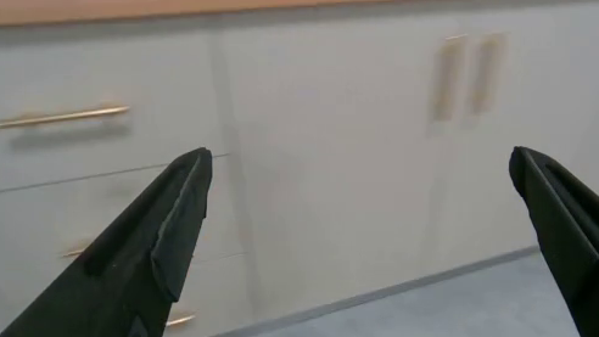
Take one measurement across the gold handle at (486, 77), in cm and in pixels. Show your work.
Real span ≈ 15.8 cm
Endpoints: (480, 112), (494, 34)
Span in the image = √((494 − 480)² + (112 − 34)²) = 79 px
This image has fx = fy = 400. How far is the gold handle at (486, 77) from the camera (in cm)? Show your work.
Distance = focal length × real span ÷ span in the image = 400 × 15.8 ÷ 79 = 80.0 cm
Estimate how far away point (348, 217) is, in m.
0.850
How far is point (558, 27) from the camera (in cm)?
76.6
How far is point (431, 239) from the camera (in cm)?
100.7
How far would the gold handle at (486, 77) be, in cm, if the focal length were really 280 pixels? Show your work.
Distance = focal length × real span ÷ span in the image = 280 × 15.8 ÷ 79 = 56.0 cm
